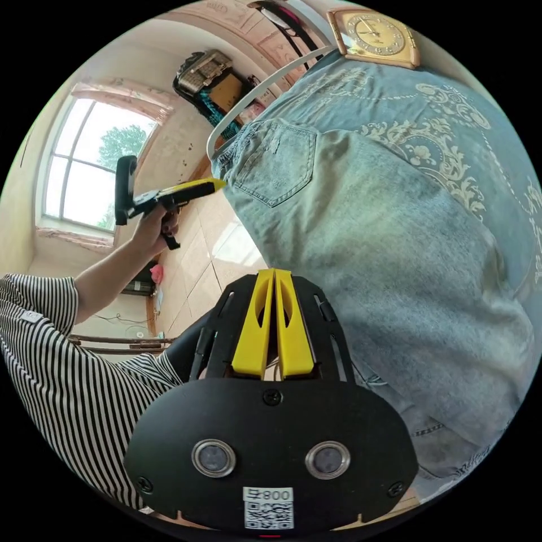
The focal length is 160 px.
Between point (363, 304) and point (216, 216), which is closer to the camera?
point (363, 304)

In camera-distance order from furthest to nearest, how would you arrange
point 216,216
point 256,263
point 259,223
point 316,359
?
point 216,216 > point 256,263 > point 259,223 > point 316,359

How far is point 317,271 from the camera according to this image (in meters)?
0.267

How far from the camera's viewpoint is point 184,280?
215.8cm

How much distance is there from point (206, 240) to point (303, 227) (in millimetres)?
1859

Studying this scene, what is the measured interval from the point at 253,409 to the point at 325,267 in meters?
0.244

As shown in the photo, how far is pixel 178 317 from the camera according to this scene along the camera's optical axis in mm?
2161

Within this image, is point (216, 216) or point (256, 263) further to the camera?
point (216, 216)

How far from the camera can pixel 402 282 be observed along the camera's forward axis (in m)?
0.166

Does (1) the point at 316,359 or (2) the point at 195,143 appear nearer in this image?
(1) the point at 316,359

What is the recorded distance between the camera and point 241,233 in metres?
1.417

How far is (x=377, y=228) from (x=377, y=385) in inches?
9.66

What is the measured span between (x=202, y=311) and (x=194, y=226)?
1388mm

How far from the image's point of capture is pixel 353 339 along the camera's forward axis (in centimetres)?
22.0

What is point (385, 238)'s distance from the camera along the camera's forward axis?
0.606 ft

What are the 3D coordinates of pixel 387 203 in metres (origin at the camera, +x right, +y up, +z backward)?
(0.178, 0.113, -0.194)

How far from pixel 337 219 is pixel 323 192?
2.64 inches

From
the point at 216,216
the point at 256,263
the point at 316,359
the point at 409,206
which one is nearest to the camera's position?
the point at 316,359

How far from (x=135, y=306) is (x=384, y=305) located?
15.392ft

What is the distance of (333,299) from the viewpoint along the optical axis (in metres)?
0.248

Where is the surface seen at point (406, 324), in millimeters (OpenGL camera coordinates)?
(178, -66, -162)

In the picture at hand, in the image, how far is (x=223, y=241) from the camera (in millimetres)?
1611

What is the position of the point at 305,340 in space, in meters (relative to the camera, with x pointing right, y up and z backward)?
(0.015, -0.031, -0.071)
